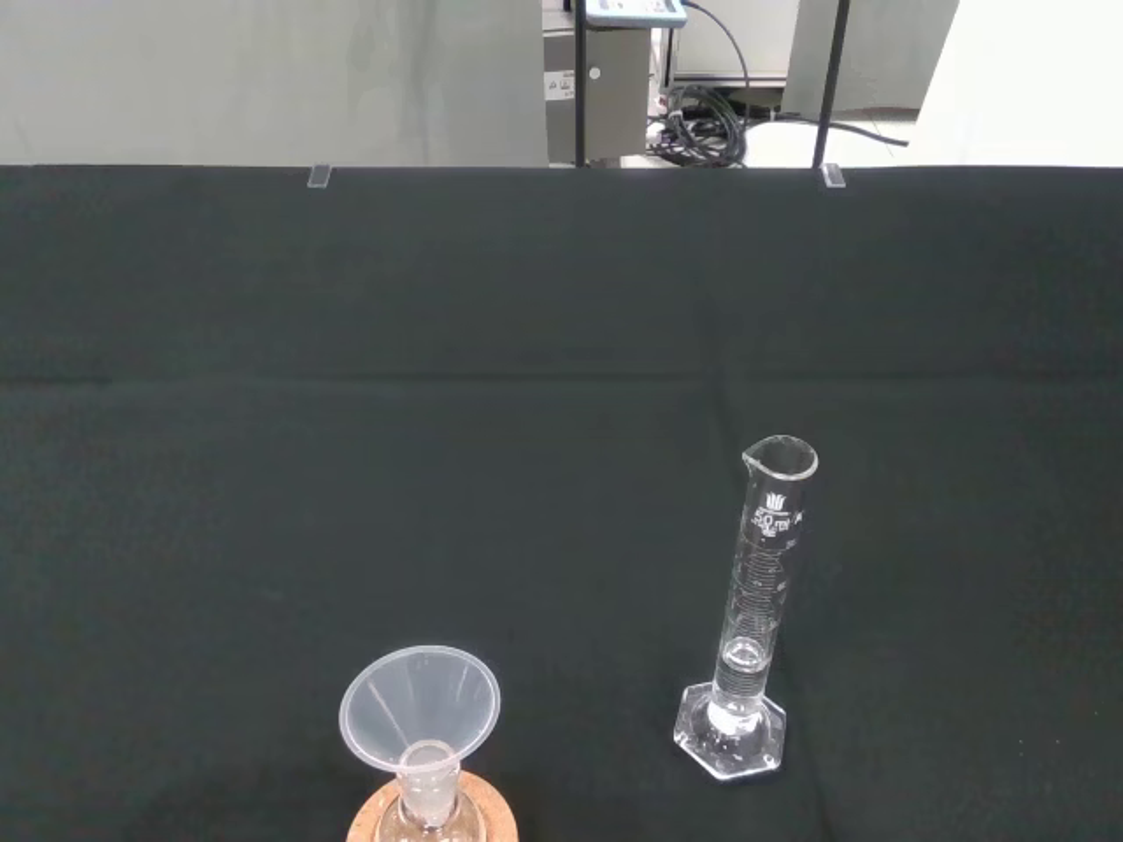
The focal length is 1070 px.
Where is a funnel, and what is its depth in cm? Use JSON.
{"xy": [418, 709], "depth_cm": 45.0}
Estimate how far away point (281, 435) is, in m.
0.746
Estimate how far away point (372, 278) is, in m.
0.900
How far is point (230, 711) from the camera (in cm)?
57.7
